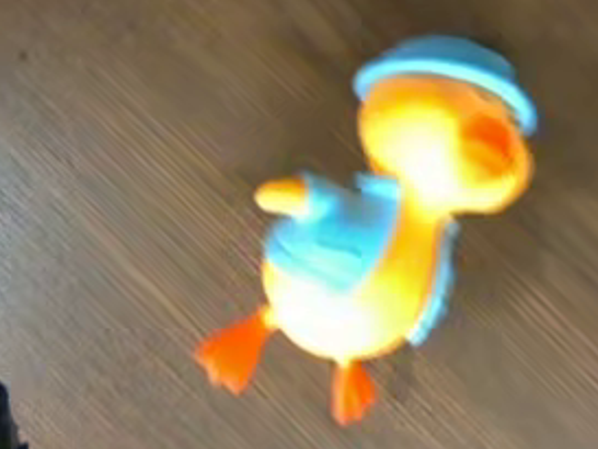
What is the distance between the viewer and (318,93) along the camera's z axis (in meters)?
0.251

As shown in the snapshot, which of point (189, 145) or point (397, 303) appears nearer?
point (397, 303)

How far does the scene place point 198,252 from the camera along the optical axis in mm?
261

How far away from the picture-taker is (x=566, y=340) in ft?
0.798

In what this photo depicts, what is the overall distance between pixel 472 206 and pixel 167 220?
113 millimetres

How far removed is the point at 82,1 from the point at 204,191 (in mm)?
84

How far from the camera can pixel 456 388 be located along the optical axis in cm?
25.0

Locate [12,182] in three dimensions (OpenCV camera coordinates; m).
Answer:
(-0.105, -0.016, 0.270)

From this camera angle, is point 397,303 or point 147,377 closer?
point 397,303

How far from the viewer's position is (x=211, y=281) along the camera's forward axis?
26.1 centimetres

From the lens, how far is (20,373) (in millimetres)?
275

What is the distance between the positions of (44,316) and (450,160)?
16.2 cm

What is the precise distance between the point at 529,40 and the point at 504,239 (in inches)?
2.77

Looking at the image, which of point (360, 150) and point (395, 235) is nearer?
point (395, 235)

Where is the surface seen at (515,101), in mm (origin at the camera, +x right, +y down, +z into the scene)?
(65, -37, 205)

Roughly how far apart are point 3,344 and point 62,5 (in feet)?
0.415

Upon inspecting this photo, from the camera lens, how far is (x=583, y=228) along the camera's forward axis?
240mm

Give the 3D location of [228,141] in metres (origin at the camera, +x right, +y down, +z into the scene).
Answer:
(-0.025, -0.030, 0.257)

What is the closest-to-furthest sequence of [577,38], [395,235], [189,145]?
[395,235], [577,38], [189,145]

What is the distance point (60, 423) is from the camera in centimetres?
27.3

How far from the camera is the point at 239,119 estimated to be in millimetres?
256

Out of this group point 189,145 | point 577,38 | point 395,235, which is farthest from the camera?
point 189,145
